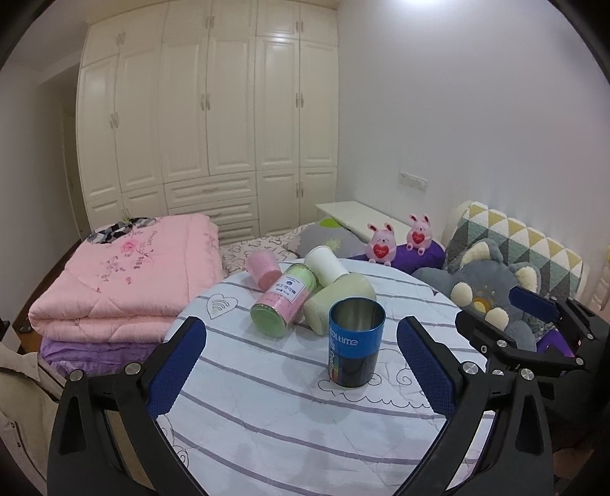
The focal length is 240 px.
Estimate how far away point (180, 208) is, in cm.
174.5
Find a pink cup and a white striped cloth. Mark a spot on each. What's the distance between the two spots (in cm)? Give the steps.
Pink cup: at (261, 264), depth ≈ 45.3 cm
White striped cloth: at (259, 421), depth ≈ 22.2 cm
Offset in the image plane ≈ 17.7 cm
Depth offset = 45.3 - 22.2 = 23.1 cm
Distance = sqrt(offset in the image plane^2 + depth offset^2) = sqrt(17.7^2 + 23.1^2) = 29.1 cm
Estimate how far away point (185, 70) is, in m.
1.279
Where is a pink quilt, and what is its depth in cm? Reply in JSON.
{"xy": [124, 290], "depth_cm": 66.8}
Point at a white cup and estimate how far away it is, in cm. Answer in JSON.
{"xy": [320, 259], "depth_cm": 45.3}
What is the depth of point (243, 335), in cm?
35.2
